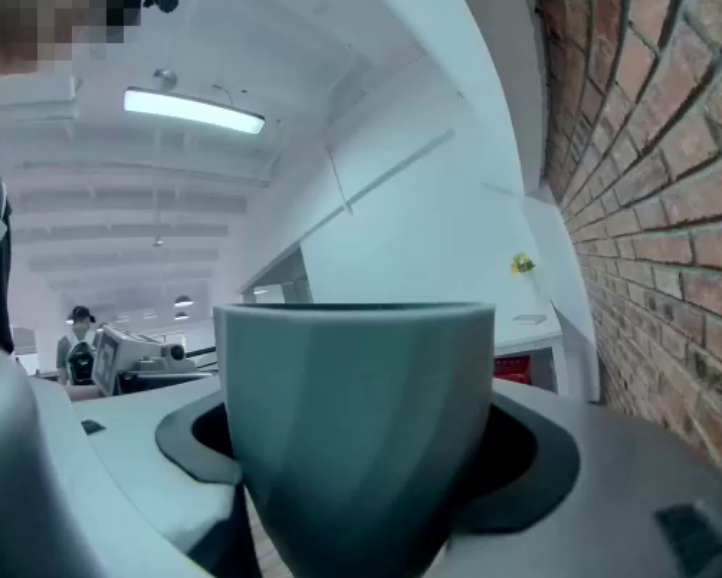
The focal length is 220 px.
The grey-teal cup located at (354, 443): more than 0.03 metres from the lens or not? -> yes
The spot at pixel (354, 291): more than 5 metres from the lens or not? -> no
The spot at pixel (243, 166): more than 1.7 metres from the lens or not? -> yes
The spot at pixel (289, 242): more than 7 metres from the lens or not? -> no
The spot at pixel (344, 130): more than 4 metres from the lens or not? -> no
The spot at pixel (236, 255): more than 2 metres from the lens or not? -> yes
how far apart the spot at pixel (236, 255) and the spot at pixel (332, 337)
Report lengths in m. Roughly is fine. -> 5.2 metres
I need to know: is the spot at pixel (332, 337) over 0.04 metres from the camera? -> yes
